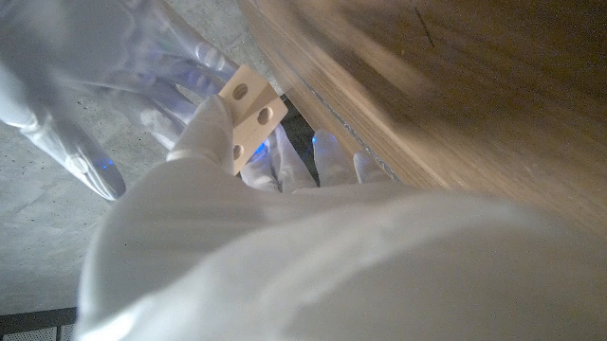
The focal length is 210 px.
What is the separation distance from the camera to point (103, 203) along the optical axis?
0.829 meters

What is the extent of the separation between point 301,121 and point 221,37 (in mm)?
328

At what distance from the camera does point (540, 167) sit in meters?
0.103

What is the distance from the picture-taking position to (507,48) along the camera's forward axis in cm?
8.7

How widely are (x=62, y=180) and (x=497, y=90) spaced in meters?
1.050

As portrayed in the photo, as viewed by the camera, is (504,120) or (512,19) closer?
(512,19)

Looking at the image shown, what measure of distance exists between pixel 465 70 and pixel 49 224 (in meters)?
1.225

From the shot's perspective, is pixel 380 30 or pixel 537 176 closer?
pixel 537 176

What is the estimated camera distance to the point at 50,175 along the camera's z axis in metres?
0.665

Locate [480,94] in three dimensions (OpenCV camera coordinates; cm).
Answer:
(9.2, -3.8, 10.8)

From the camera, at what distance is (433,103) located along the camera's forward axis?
0.140 metres

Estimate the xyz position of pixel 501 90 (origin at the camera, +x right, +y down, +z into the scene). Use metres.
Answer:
(0.093, -0.036, 0.098)

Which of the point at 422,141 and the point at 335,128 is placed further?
the point at 335,128

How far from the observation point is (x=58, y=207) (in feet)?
2.463

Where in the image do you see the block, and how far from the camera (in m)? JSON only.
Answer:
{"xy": [247, 115], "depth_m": 0.119}

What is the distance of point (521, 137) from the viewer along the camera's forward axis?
103 mm

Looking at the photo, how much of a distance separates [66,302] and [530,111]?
1.838 m

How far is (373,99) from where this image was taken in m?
0.210
